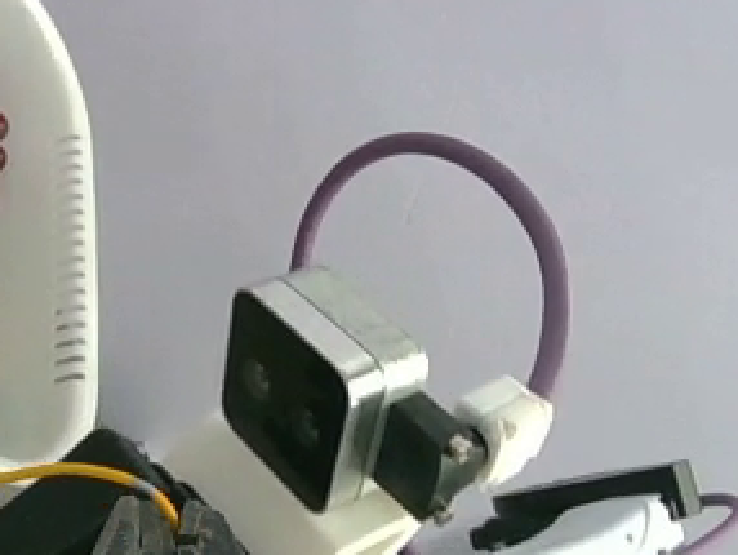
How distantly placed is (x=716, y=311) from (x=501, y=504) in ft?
1.271

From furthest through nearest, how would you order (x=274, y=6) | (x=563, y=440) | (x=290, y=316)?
(x=563, y=440), (x=274, y=6), (x=290, y=316)

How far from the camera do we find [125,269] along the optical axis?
91.5cm

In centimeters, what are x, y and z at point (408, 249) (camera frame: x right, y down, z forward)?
(3.1, -2.3, 89.0)

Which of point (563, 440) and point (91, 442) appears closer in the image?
point (91, 442)

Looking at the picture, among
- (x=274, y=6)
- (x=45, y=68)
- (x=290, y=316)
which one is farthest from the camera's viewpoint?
(x=274, y=6)

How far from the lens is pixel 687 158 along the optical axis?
0.856 metres

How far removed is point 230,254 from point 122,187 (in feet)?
0.376

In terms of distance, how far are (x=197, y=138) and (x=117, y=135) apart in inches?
2.87

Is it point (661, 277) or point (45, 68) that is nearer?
point (45, 68)

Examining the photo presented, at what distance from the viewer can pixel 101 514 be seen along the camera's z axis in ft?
0.678

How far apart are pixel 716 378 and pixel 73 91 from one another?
568 mm

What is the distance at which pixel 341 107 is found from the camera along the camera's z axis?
0.869 m

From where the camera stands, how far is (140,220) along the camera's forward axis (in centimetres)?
90.4

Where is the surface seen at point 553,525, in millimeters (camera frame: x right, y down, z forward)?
(94, 128, 534)

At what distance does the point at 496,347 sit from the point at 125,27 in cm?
42.1

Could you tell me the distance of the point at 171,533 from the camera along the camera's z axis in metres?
0.117

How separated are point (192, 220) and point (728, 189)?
0.436 meters

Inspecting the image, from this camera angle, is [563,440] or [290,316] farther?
[563,440]

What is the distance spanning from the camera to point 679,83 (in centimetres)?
84.5

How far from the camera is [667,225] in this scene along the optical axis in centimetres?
86.8

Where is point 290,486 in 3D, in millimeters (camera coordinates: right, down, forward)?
(-17, 47, 223)

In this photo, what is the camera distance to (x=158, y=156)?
0.890m
